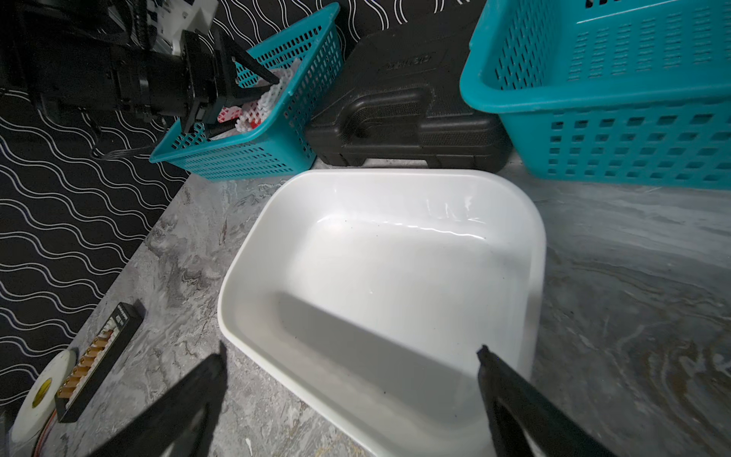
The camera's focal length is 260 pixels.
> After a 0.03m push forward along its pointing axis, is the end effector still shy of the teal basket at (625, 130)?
Yes
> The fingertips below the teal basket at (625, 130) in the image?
Yes
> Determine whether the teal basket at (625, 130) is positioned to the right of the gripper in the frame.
Yes
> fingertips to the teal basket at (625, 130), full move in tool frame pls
0.145m right; 0.068m up; 0.083m forward
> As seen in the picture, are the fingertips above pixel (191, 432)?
Yes
